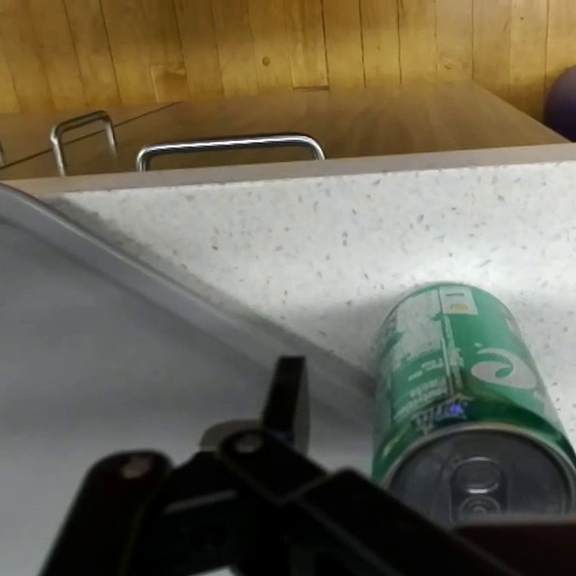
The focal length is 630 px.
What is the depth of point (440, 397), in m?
0.171
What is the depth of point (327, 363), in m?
0.262
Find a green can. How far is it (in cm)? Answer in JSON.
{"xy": [476, 459], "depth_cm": 16.1}
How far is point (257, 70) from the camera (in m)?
1.053
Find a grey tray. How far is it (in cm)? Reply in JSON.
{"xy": [11, 358], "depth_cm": 26.8}
